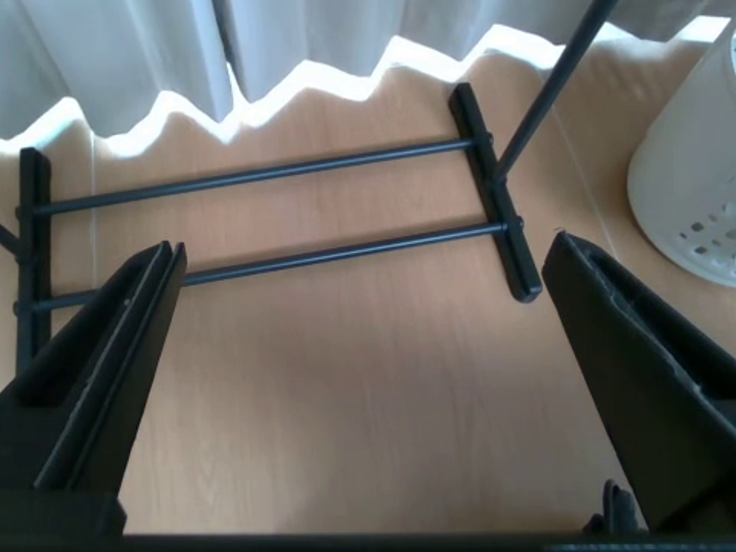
measured depth of the surface at <607, 197> ... 893 mm
the surface at <204, 419> camera distance ... 701 mm
the surface at <210, 523>/the surface at <348, 100> farther from lens ... The surface at <348, 100>
camera-to-surface at <235, 190> distance ... 838 mm
